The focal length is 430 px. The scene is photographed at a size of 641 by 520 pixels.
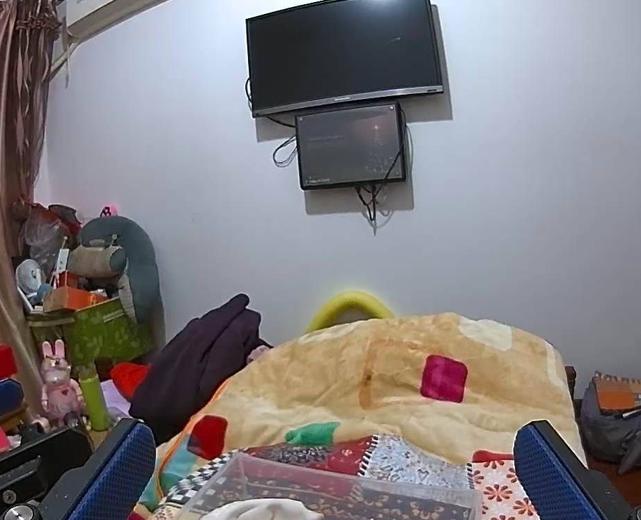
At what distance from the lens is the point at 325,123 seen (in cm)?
152.3

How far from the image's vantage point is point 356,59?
1449 mm

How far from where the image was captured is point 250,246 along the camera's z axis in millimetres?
1767

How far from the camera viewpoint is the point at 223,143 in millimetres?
1731

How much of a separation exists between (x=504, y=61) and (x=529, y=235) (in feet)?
2.153

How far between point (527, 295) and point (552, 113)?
27.24 inches

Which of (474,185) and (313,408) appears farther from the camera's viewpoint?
(474,185)

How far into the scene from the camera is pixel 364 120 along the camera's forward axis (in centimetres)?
148.1

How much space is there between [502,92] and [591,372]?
114.0cm

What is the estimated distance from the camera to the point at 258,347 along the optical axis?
109.7cm

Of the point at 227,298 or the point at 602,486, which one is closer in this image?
the point at 602,486

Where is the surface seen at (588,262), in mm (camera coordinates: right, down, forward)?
(995, -14, 1386)

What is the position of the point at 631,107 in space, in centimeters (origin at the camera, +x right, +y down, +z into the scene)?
(115.3, -61.4, 123.8)

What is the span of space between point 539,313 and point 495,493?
1.148 metres

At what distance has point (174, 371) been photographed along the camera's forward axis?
3.121ft

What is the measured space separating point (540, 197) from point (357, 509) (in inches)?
53.74

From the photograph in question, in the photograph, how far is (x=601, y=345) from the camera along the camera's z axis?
1407 millimetres

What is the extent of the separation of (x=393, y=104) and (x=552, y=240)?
0.754m

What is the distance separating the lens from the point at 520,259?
4.814 ft

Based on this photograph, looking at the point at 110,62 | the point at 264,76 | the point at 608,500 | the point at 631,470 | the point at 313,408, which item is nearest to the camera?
the point at 608,500

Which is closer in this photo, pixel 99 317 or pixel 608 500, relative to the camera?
pixel 608 500

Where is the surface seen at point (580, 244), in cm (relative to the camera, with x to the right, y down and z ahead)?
(95.7, -7.9, 138.7)

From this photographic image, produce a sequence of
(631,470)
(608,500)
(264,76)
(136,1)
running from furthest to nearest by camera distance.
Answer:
(136,1)
(264,76)
(631,470)
(608,500)
